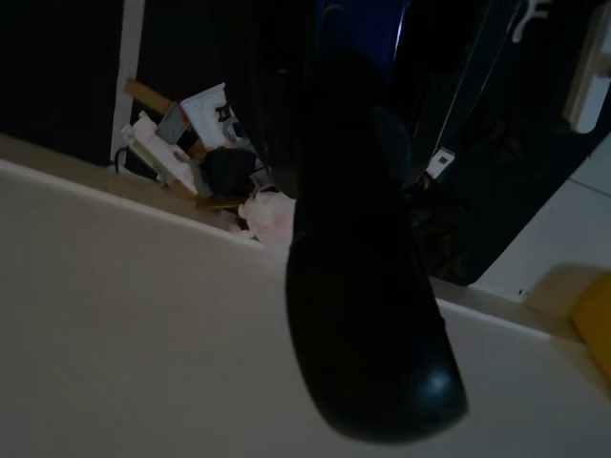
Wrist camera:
Question: How far back from the lens is pixel (543,337) (inches)? Leave out the unit.
Answer: 38.8

Question: Depth reading at pixel (551,201) (inches)? Leave out the unit.
Answer: 34.5

Question: distance between the dark rounded handle located at (363,287) and pixel (478,215) (inches)? Leave out the unit. Not visible? Then just say "not visible".
Answer: 36.1

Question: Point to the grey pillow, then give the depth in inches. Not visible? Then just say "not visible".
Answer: not visible

